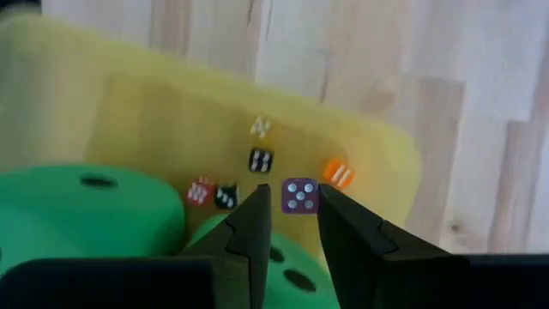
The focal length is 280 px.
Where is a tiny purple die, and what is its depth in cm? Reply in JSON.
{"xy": [300, 188], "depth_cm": 10.6}
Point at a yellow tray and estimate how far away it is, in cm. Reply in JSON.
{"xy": [107, 103], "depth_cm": 18.1}
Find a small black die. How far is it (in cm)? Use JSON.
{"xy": [260, 162], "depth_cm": 17.8}
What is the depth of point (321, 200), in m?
0.10
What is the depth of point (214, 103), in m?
0.18
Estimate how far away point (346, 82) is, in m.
0.18
